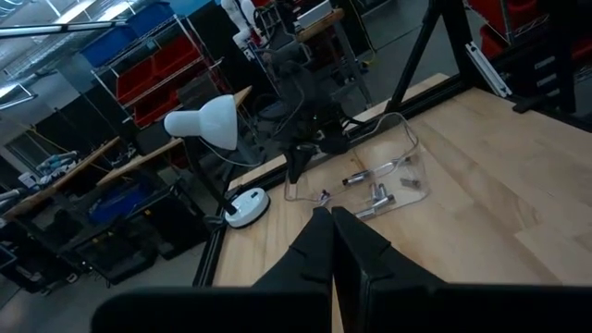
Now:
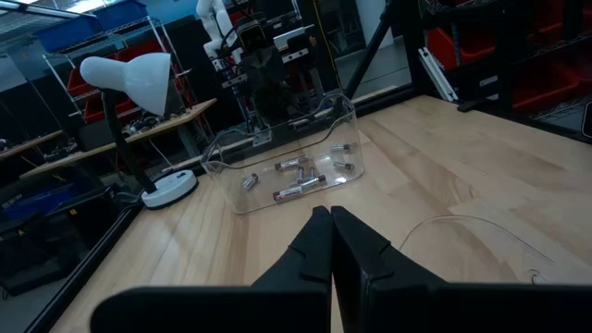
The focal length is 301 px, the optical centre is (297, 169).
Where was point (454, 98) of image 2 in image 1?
[508, 93]
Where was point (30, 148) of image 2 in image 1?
[98, 157]
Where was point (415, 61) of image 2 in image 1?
[462, 55]
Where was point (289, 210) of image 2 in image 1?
hidden
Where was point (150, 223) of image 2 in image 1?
[239, 242]
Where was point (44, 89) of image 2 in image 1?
[96, 100]
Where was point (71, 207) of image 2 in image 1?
[145, 208]
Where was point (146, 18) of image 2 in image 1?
[173, 16]
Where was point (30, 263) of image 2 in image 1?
[121, 257]
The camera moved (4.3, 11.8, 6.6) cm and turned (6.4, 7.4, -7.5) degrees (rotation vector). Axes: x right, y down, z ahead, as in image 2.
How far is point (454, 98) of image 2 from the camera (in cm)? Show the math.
Same point in image 1: (508, 93)
Lens distortion: small
With the camera's turn undone = (508, 93) rotated by (-6.4, -7.4, 7.5) degrees = (457, 155)
Shift in y = 155 − 98 = 57 px
Pixels from centre = 155 − 169 = -14 px
Depth = (focal length × move down − pixels from centre × move ahead) / shift = (301 × 11.8 − (-14) × 6.6) / 57 = (3551.8 − (-92.4)) / 57 = 3644.2 / 57 = 63.9 cm
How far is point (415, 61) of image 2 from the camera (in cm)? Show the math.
Same point in image 1: (462, 55)
Lens distortion: small
With the camera's turn undone = (462, 55) rotated by (-6.4, -7.4, 7.5) degrees = (420, 115)
Shift in y = 115 − 61 = 54 px
Pixels from centre = 115 − 169 = -54 px
Depth = (focal length × move down − pixels from centre × move ahead) / shift = (301 × 11.8 − (-54) × 6.6) / 54 = (3551.8 − (-356.4)) / 54 = 3908.2 / 54 = 72.4 cm
